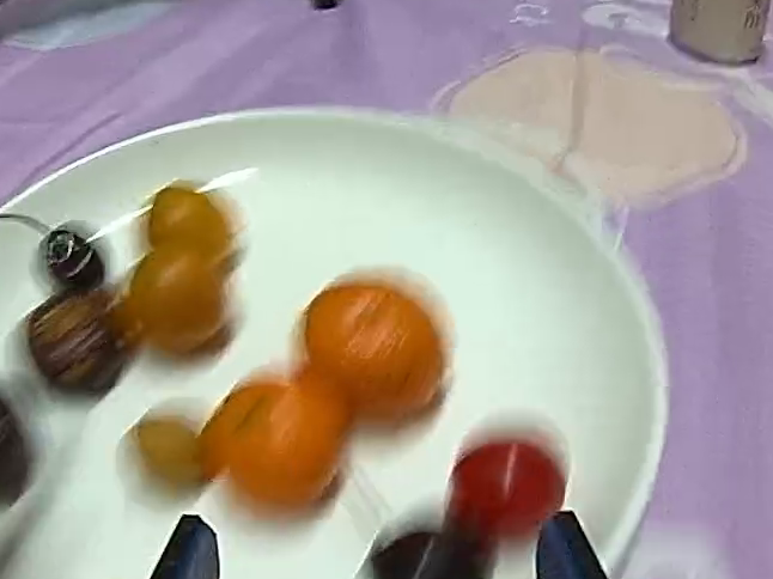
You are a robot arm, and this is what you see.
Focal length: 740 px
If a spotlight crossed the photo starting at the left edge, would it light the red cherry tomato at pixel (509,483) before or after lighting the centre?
After.
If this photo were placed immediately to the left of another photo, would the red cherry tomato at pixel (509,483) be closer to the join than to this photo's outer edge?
Yes.
